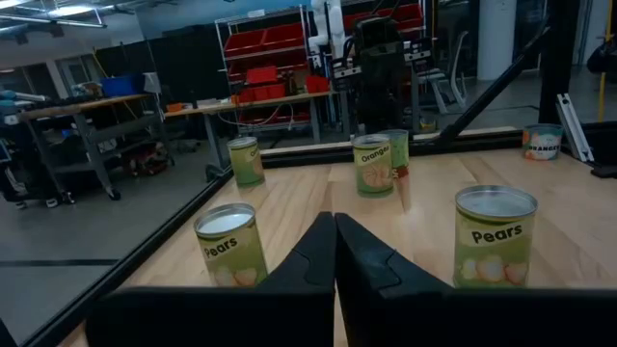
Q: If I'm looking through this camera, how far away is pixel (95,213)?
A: 10 ft
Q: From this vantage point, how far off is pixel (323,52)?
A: 9 ft
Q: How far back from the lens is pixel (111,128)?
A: 11 ft
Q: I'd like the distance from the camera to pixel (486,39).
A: 15 ft
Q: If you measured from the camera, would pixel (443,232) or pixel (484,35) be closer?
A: pixel (443,232)
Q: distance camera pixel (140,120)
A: 12 ft
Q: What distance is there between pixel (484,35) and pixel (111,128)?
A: 17 ft
